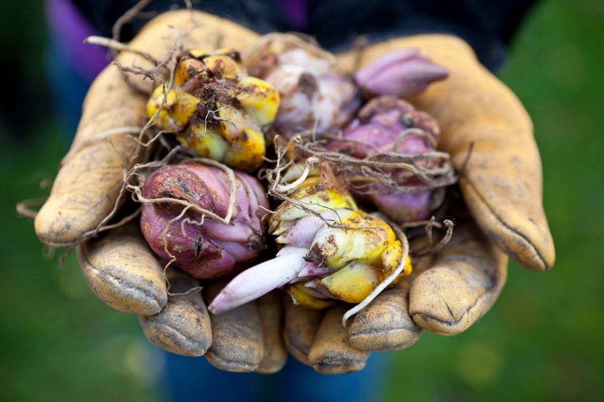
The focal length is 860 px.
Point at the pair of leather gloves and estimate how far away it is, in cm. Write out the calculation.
Pixel: (303, 328)
Opposite edges: (35, 223), (542, 212)
Span in pixels = √((542 − 35)² + (223 − 212)²) = 507 px
Physical span ≈ 22.0 cm
Depth = focal length × physical span ÷ span in pixels = 860 × 22.0 ÷ 507 = 37.3 cm
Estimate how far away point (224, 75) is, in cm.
36.6
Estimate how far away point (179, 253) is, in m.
0.345
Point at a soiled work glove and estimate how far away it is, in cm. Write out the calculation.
Pixel: (126, 245)
Opposite edges: (117, 58), (186, 354)
Span in pixels = √((186 − 117)² + (354 − 58)²) = 304 px
Physical span ≈ 12.8 cm
Depth = focal length × physical span ÷ span in pixels = 860 × 12.8 ÷ 304 = 36.2 cm
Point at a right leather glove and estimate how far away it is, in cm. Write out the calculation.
Pixel: (475, 229)
Opposite edges: (357, 369), (504, 85)
Span in pixels = √((504 − 357)² + (369 − 85)²) = 320 px
Physical span ≈ 14.2 cm
Depth = focal length × physical span ÷ span in pixels = 860 × 14.2 ÷ 320 = 38.2 cm
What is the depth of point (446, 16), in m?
0.510
